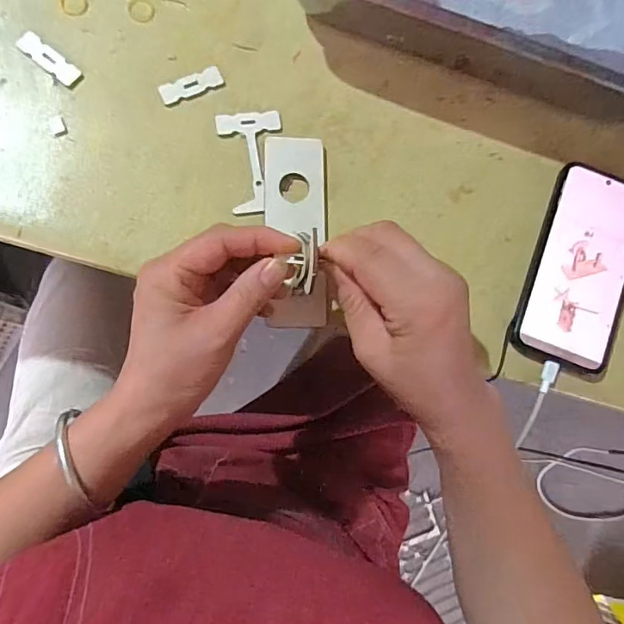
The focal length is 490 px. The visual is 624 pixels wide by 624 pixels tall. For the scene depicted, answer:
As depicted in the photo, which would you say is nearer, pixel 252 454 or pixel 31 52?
pixel 31 52

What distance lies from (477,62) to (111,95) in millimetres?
288

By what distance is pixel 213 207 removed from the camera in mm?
369

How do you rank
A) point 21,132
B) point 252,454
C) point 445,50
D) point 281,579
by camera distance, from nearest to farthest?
point 281,579, point 21,132, point 445,50, point 252,454

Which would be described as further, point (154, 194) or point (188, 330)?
point (154, 194)

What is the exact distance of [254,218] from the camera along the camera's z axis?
37.1cm

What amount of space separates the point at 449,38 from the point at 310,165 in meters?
0.152

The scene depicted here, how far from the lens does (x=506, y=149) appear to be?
419 millimetres

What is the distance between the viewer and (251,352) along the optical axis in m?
1.102

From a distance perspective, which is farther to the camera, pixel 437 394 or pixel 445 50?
pixel 445 50

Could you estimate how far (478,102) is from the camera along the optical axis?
417 mm

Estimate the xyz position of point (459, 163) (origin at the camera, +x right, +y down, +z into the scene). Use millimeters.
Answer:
(119, -119, 408)

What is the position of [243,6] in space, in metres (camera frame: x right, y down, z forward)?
(-0.056, -0.243, 0.401)

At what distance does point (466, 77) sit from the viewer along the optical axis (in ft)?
1.359

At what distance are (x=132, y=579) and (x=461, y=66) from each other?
0.429m

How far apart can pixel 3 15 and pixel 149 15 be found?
10.7 centimetres

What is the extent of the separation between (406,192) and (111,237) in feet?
0.755

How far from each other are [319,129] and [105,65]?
0.555 feet

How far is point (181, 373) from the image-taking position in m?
0.277

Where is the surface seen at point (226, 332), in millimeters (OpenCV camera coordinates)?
(-50, 13, 283)

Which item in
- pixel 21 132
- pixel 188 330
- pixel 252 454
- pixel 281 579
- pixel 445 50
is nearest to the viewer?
pixel 281 579

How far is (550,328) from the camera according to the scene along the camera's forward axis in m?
0.393

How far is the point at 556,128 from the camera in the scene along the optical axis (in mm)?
426
